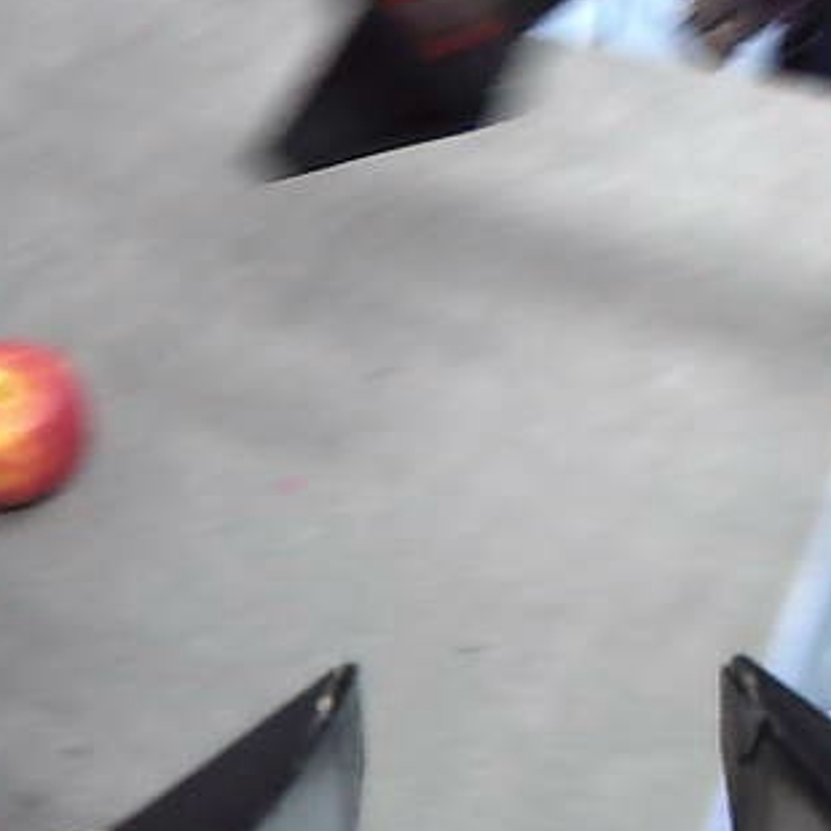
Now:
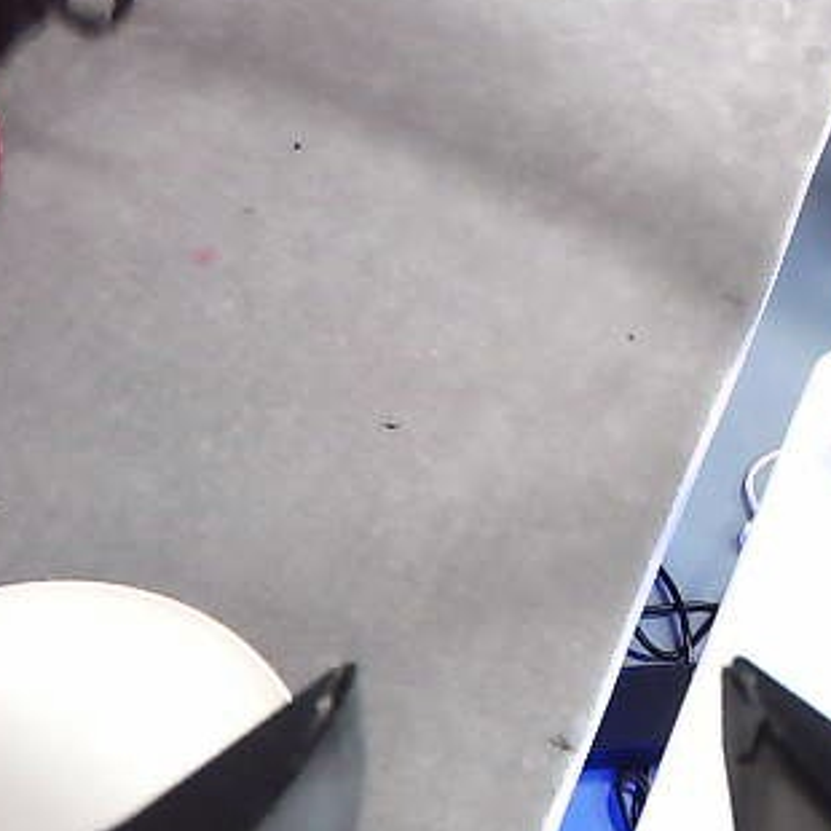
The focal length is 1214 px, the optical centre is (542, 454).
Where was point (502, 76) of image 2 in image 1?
[573, 297]
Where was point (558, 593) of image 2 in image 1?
[643, 825]
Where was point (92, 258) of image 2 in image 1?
[184, 493]
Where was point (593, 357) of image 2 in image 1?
[671, 573]
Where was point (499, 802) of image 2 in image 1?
out of view
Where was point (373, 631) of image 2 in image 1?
out of view
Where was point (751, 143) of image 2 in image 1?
[820, 350]
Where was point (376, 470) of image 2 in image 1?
[456, 697]
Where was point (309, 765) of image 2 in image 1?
on the gripper
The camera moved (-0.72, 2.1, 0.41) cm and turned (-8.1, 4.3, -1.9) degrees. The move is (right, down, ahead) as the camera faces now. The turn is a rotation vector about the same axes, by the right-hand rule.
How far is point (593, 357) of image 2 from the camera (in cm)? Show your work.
Match in image 1: (671, 573)
Lens distortion: small
Corrected for the turn = (671, 573) rotated by (8.1, -4.3, 1.9) degrees = (578, 403)
Parallax in y = 403 - 357 = 46 px
Pixels from centre = 403 - 454 = -51 px
Depth = (focal length * move down - pixels from centre * move ahead) / parallax = (1214 * 2.1 - (-51) * 0.41) / 46 = (2549.4 - (-20.91)) / 46 = 2570.31 / 46 = 55.9 cm
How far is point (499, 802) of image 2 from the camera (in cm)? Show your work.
Match in image 1: out of view, so can't triangulate
Depth: about 44.0 cm
